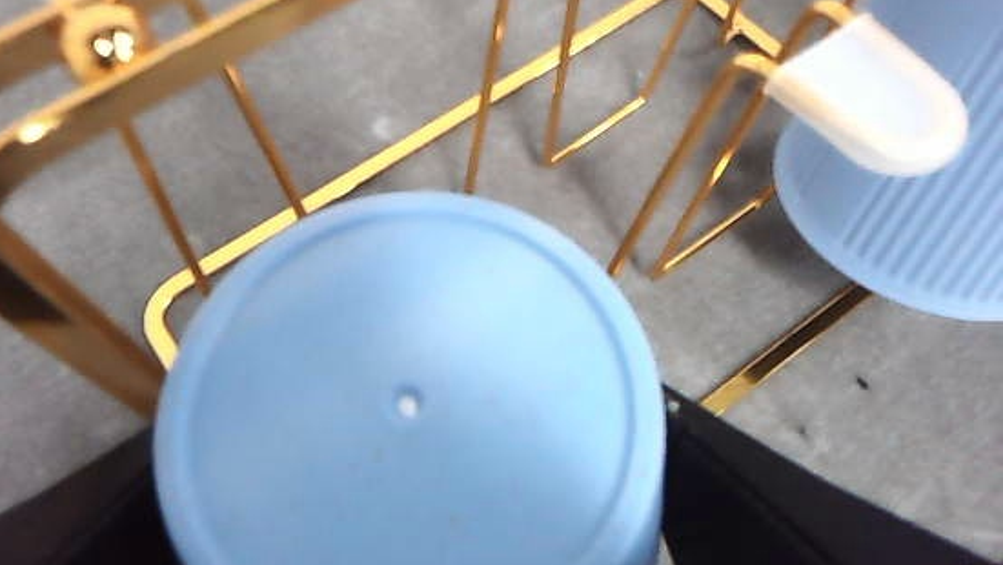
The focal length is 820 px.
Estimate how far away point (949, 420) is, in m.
0.245
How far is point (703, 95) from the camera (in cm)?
29.9
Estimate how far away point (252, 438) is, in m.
0.087
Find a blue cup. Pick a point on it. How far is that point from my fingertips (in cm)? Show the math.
Where the fingertips would meet: at (433, 412), depth ≈ 13.3 cm
Blue cup: at (410, 434), depth ≈ 8.7 cm
Ahead = object depth − fingertip depth = 8.7 − 13.3 = -4.6 cm
Right of the fingertips ≈ -0.2 cm
Down from the fingertips ≈ -0.7 cm
Total distance = √(ahead² + right² + down²) = √((-4.6)² + (-0.2)² + (-0.7)²) = 4.7 cm
